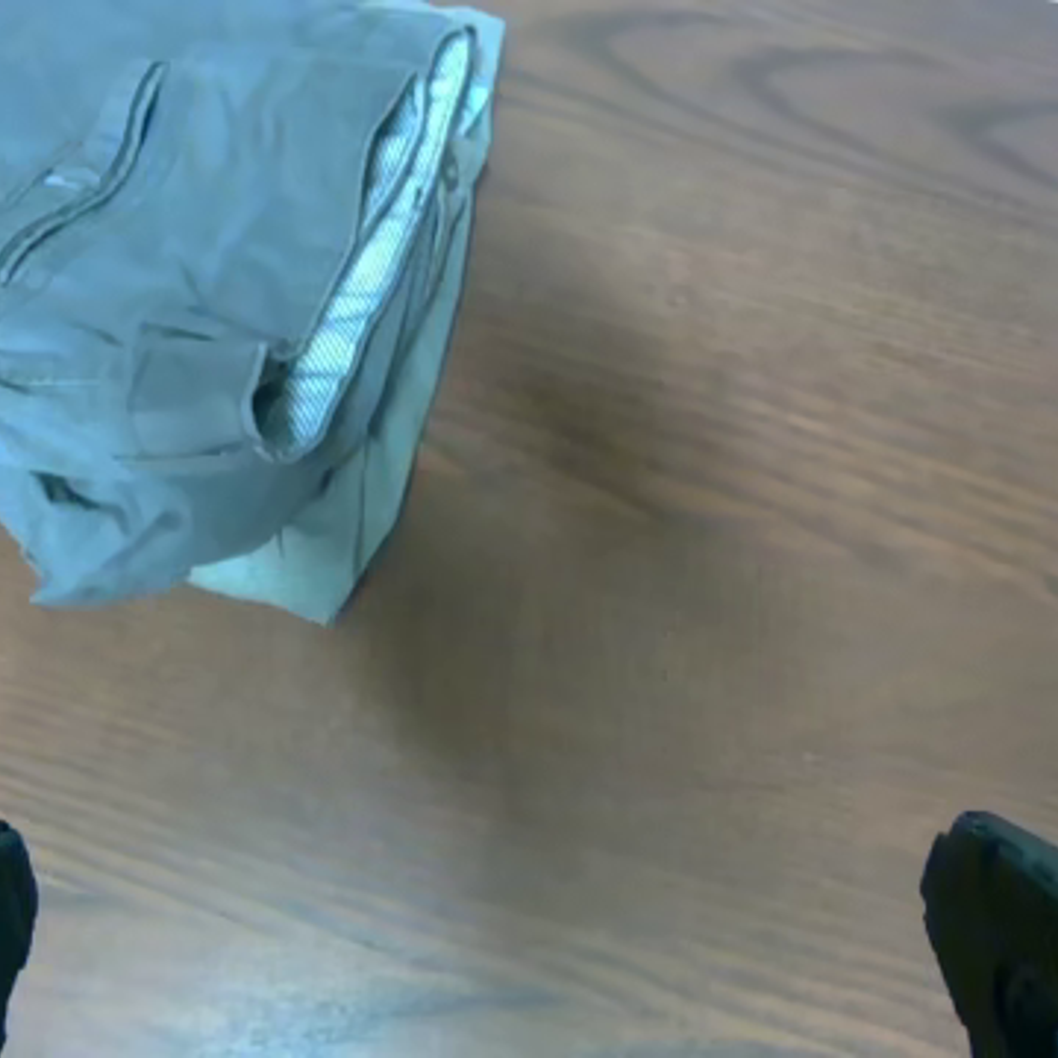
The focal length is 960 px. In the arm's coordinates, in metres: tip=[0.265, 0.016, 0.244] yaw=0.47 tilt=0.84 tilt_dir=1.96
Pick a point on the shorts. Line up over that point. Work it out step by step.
Shorts: at (95, 295)
Where the gripper would land: (413, 903)
Gap right in the picture ≈ -0.116 m
Gap up in the picture ≈ 0.189 m
Picture right, in the arm's axes = (cos(yaw), sin(yaw)) = (cos(0.47), sin(0.47)) = (0.892, 0.453)
Picture up, in the arm's axes = (-sin(yaw), cos(yaw)) = (-0.453, 0.892)
Move = gap right × picture right + gap up × picture up = -0.116 × (0.892, 0.453) + 0.189 × (-0.453, 0.892) = (-0.189, 0.116) m
New position = tip + move = (0.265, 0.016) + (-0.189, 0.116) = (0.076, 0.132) m
Length of the move = √((-0.189)² + 0.116²) = 0.222 m
Lined up to begin with (within 0.02 m)? 0.222 ≥ 0.02, so no
